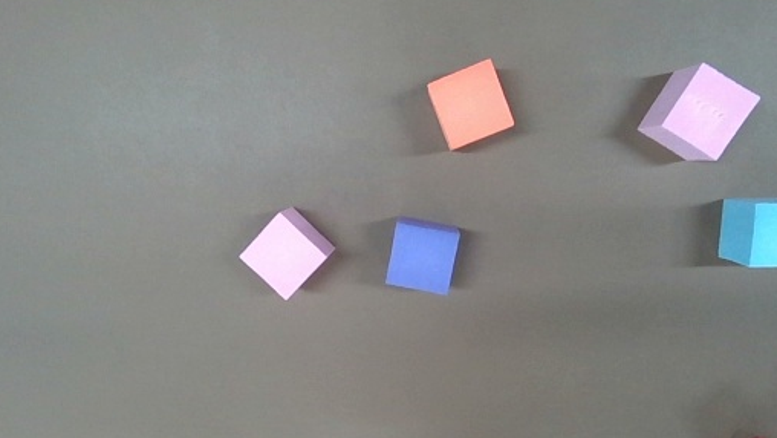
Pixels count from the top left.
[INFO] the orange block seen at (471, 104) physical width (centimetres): 6.4
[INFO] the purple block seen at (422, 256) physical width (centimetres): 6.3
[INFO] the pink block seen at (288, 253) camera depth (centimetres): 56.3
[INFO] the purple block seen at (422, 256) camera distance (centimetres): 55.6
